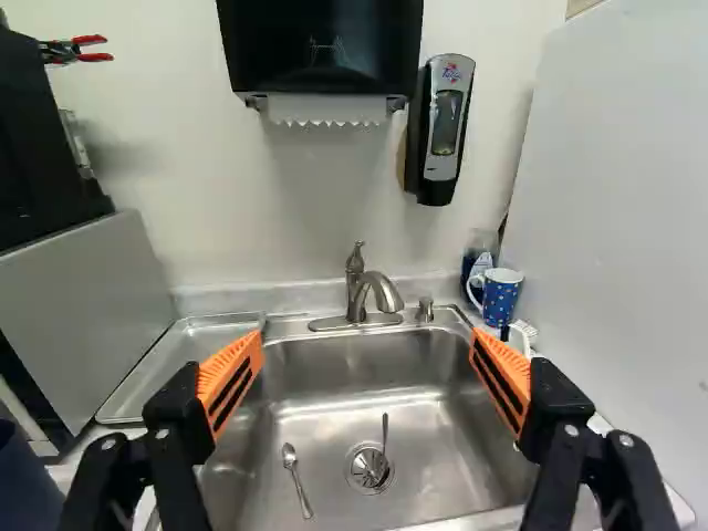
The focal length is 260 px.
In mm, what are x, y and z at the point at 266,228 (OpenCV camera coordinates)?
(-260, -130, 701)

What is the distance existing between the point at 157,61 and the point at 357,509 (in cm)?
100.0

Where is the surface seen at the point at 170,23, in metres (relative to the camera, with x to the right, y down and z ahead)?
(-0.381, -0.501, 0.499)

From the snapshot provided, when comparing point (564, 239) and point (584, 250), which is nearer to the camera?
point (584, 250)

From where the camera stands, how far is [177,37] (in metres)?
0.510

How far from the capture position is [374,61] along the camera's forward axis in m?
0.403

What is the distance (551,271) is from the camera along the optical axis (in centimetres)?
56.9

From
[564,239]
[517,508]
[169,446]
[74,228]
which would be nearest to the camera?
[169,446]

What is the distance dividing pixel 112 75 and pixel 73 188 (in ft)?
0.876

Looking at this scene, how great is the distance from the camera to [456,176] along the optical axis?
623mm

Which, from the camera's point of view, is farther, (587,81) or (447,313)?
(447,313)

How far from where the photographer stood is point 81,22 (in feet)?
1.551

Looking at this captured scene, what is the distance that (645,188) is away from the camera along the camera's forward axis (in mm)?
378

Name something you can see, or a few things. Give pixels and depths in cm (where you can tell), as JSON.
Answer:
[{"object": "tray", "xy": [178, 361]}, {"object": "spoon", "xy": [290, 455], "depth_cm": 61.0}, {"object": "sink", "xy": [332, 419], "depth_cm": 69.4}]

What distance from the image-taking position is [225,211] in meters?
0.669

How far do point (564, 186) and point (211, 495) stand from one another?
0.834m

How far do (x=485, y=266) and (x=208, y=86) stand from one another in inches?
30.59

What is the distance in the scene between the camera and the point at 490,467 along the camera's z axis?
1.858ft
